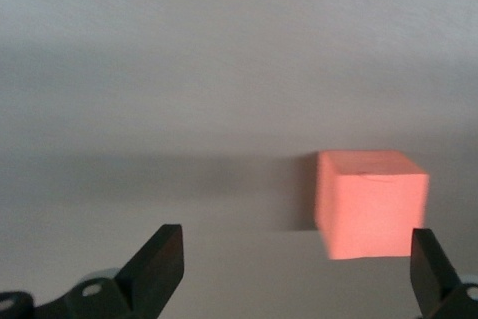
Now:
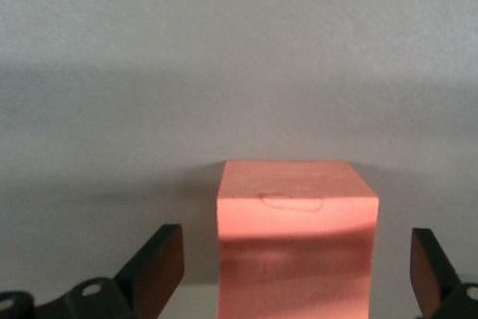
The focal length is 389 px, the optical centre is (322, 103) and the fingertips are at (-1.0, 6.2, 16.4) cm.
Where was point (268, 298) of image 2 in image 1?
[362, 234]
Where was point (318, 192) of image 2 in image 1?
[390, 171]
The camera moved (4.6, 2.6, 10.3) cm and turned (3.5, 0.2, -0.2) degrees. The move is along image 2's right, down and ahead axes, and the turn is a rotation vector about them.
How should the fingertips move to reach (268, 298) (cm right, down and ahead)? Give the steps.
Same point in image 1: (362, 234)
Lens distortion: small
Without the rotation = (362, 234) rotated by (-3.5, -0.2, 0.2) degrees = (361, 261)
Shift in x = 361 - 268 = 93 px
Pixels from centre = 361 - 322 = 39 px
Depth = (focal length * move right - pixels from centre * move ahead) / shift = (389 * 4.6 - 39 * 10.3) / 93 = (1789.4 - 401.7) / 93 = 1387.7 / 93 = 14.9 cm
Right of the camera = (x - centre x) * depth / focal length = (268 - 322) * 14.9 / 389 = -2.1 cm
Down from the camera = (y - centre y) * depth / focal length = (298 - 103) * 14.9 / 389 = 7.5 cm
Offset = (right, down, depth) - fingertips = (-2.1, 7.5, 14.9) - (-1.0, 6.2, 16.4) = (-1.1, 1.3, -1.5) cm
Between the fingers? maybe
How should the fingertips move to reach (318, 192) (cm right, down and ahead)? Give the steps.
Same point in image 1: (390, 171)
Lens distortion: small
Without the rotation = (390, 171) rotated by (-3.5, -0.2, 0.2) degrees = (389, 196)
Shift in x = 389 - 318 = 71 px
Pixels from centre = 389 - 322 = 67 px
Depth = (focal length * move right - pixels from centre * move ahead) / shift = (389 * 4.6 - 67 * 10.3) / 71 = (1789.4 - 690.1) / 71 = 1099.3 / 71 = 15.5 cm
Right of the camera = (x - centre x) * depth / focal length = (318 - 322) * 15.5 / 389 = -0.2 cm
Down from the camera = (y - centre y) * depth / focal length = (192 - 103) * 15.5 / 389 = 3.5 cm
Offset = (right, down, depth) - fingertips = (-0.2, 3.5, 15.5) - (-1.0, 6.2, 16.4) = (0.8, -2.7, -0.9) cm
Between the fingers? no
